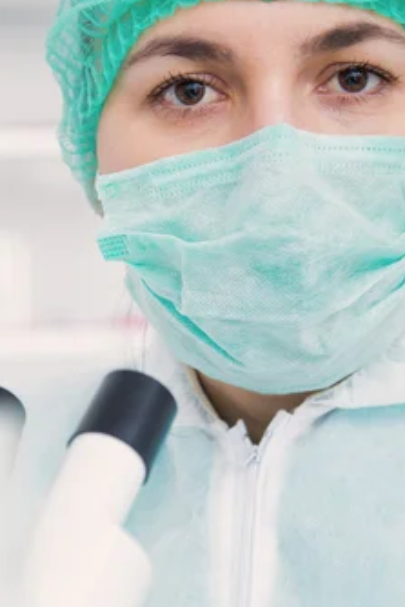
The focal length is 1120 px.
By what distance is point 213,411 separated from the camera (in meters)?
0.94

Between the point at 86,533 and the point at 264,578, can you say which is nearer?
the point at 86,533

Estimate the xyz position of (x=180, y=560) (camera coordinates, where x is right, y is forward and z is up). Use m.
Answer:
(-0.02, 0.85, -0.20)

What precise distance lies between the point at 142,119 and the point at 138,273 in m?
0.13

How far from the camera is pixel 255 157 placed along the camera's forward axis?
828 mm

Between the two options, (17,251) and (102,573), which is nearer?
(102,573)

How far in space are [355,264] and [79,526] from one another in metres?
0.43

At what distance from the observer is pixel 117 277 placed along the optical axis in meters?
2.42

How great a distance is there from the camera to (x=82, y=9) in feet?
3.02

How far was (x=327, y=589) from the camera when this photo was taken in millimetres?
819

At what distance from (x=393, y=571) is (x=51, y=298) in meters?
1.71

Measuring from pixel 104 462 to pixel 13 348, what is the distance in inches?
68.8

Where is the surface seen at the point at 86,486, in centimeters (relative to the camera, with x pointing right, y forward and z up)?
(-5, 46, -8)

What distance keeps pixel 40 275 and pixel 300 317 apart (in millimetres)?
1679

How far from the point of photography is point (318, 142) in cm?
84

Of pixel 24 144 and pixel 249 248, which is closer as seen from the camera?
pixel 249 248

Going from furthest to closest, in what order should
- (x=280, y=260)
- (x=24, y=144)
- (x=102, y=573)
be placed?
(x=24, y=144)
(x=280, y=260)
(x=102, y=573)

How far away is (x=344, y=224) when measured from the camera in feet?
2.70

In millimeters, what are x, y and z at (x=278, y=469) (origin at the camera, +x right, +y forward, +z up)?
(58, 857, -127)

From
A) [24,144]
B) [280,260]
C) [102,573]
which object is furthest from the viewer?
[24,144]

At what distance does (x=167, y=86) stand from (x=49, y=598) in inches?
21.5

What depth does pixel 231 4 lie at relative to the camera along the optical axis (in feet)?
2.78

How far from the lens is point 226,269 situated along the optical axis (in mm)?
831
